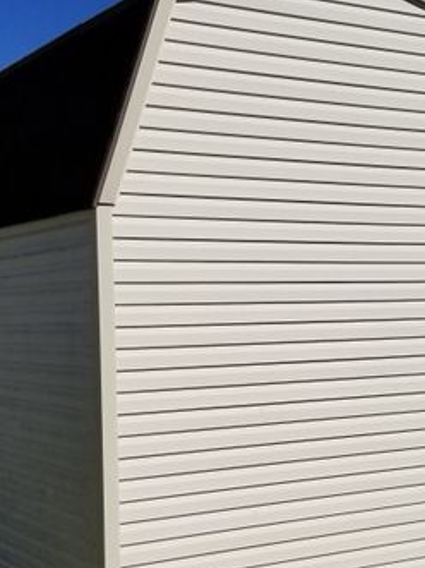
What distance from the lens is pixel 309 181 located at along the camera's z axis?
6.59 metres

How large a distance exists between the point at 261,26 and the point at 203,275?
1603 millimetres

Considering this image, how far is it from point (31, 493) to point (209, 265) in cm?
202

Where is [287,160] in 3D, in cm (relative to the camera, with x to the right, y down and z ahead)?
(47, -78, 651)

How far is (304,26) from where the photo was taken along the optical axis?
21.7 feet

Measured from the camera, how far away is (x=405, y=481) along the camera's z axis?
271 inches

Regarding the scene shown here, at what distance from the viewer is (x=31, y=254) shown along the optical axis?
6.76 metres

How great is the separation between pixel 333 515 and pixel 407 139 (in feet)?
8.43

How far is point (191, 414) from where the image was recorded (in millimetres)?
6075

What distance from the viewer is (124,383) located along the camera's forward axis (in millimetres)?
5853

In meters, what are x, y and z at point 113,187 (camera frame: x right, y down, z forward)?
(-0.55, -0.54, 5.83)

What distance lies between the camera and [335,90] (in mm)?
6710

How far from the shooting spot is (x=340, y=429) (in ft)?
21.8

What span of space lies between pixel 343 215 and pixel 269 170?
628 millimetres

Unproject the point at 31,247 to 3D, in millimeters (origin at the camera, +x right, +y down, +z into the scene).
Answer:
(-1173, -231, 6754)

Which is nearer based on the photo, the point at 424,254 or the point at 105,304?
the point at 105,304

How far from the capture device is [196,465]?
6.07 m

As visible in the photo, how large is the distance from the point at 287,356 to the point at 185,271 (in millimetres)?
894

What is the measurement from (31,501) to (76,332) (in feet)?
4.72
